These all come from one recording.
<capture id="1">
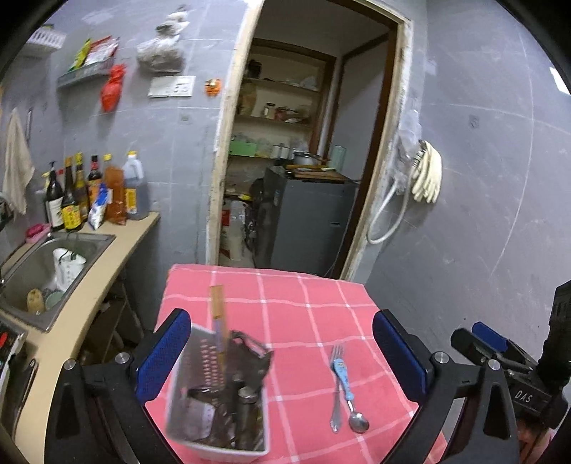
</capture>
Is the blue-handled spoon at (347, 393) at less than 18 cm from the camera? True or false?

False.

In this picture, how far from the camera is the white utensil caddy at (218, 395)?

The white utensil caddy at (218, 395) is at a depth of 16.3 cm.

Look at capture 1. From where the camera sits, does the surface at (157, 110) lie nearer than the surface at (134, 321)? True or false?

True.

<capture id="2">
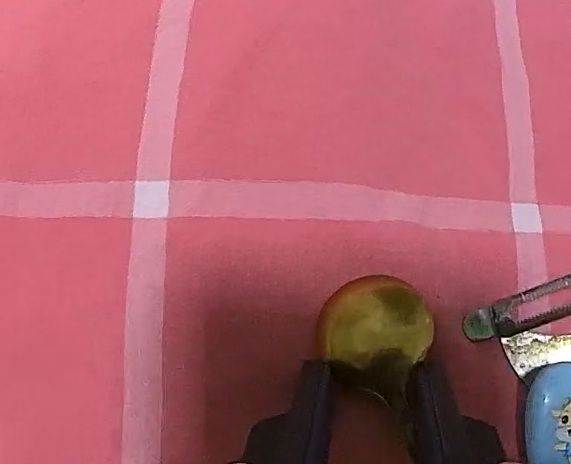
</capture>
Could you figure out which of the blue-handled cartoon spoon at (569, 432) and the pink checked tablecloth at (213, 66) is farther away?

Looking at the blue-handled cartoon spoon at (569, 432) and the pink checked tablecloth at (213, 66), the one further back is the pink checked tablecloth.

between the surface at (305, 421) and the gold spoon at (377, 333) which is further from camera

Seen from the camera, of the surface at (305, 421) and the gold spoon at (377, 333) the further one is the gold spoon at (377, 333).

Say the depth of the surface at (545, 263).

Measured from the camera, the surface at (545, 263) is 13.1 cm away.

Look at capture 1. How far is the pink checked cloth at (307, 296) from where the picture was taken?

From where the picture was taken, the pink checked cloth at (307, 296) is about 50.4 cm away.

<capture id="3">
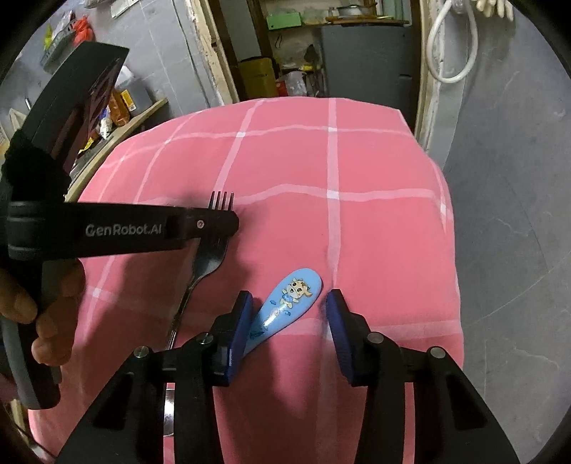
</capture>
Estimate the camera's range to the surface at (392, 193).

The surface at (392, 193) lies at roughly 15.5 cm from the camera.

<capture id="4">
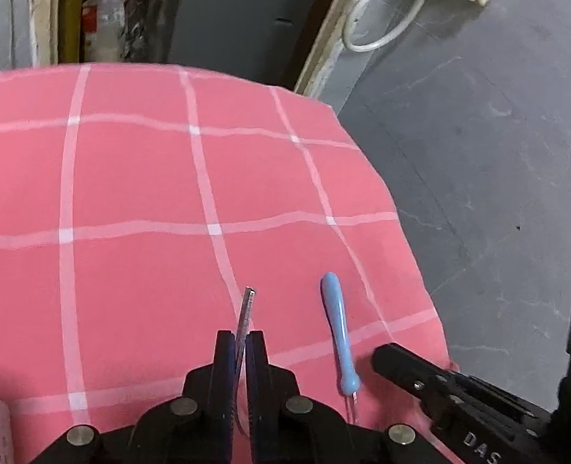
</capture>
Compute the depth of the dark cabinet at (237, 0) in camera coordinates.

Looking through the camera, the dark cabinet at (237, 0) is about 90.7 cm away.

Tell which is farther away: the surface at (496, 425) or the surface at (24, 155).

Given the surface at (496, 425) and the surface at (24, 155), the farther one from the lens is the surface at (24, 155).

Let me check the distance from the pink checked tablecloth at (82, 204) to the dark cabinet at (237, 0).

A straight line from the pink checked tablecloth at (82, 204) to the dark cabinet at (237, 0) would be 104.5 cm long.

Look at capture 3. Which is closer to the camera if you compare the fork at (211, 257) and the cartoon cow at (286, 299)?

Depth-wise, of the fork at (211, 257) and the cartoon cow at (286, 299), the nearer is the cartoon cow.

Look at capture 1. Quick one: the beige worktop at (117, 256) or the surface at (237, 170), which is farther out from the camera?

Of the surface at (237, 170) and the beige worktop at (117, 256), the more distant from the viewpoint is the surface at (237, 170).

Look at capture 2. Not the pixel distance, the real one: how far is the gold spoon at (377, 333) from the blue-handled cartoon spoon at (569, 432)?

A string stretched from the gold spoon at (377, 333) to the blue-handled cartoon spoon at (569, 432) would measure 5.3 cm.

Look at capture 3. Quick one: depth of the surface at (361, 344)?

The camera depth at the surface at (361, 344) is 7.1 cm.

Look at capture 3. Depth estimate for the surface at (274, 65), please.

The surface at (274, 65) is at a depth of 123.0 cm.

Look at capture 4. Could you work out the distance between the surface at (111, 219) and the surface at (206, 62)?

In the real scene, the surface at (111, 219) and the surface at (206, 62) are separated by 109.2 cm, point to point.

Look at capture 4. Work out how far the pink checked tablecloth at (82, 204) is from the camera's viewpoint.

The distance from the camera to the pink checked tablecloth at (82, 204) is 19.1 cm.

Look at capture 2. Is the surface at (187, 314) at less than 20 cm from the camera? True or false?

True.

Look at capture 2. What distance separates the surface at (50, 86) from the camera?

The z-distance from the camera to the surface at (50, 86) is 13.2 cm.

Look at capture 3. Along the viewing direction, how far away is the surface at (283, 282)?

Along the camera's viewing axis, the surface at (283, 282) is 12.6 cm out.

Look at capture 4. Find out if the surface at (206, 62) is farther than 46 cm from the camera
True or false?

True.

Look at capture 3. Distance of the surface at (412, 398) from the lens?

The range from the camera to the surface at (412, 398) is 7.9 cm.

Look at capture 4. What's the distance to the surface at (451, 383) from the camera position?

In camera coordinates, the surface at (451, 383) has a depth of 15.4 cm.

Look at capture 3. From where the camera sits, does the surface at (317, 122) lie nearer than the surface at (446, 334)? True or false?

False.

